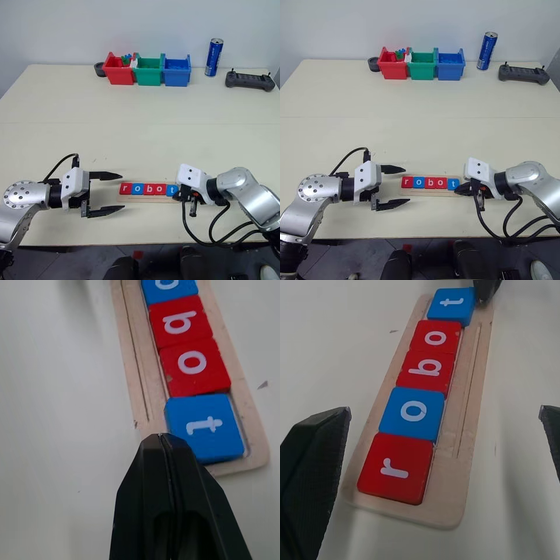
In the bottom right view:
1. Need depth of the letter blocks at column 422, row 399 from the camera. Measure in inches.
The z-distance from the camera to the letter blocks at column 422, row 399 is 5 in.
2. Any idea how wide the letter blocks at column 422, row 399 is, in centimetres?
The letter blocks at column 422, row 399 is approximately 3 cm in width.
